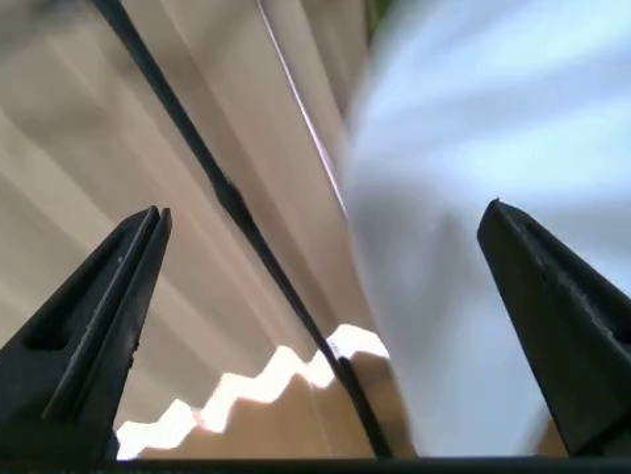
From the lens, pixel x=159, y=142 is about 71.9 cm away.
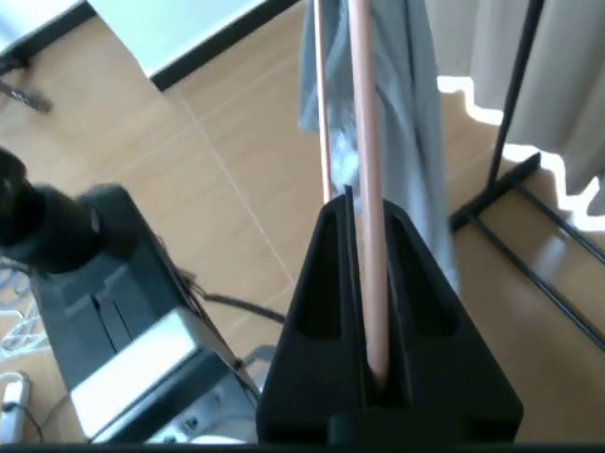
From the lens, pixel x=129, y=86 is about 187.7 cm away.
